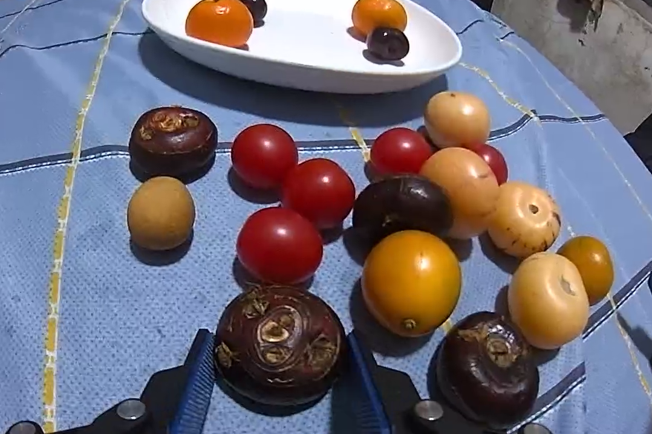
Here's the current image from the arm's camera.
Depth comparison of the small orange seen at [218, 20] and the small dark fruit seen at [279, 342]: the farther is the small orange.
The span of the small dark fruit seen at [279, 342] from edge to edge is 1.6 inches.
